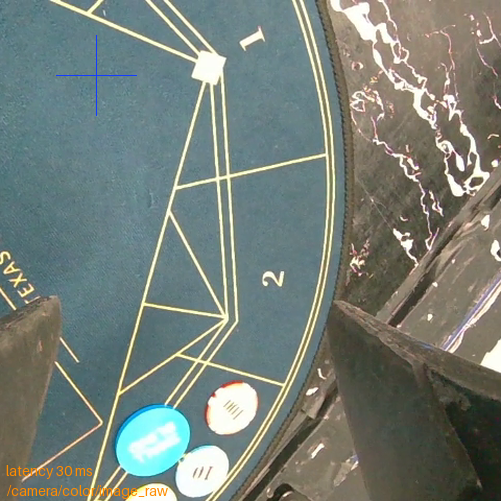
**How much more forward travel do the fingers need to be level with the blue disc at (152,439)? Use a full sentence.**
Counting only the direction the gripper points, the blue disc at (152,439) is ahead of the jaw tips by 13 mm.

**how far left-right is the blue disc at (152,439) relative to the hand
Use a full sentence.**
To be in line with the blue disc at (152,439), the fingertips should slide 27 mm to the left.

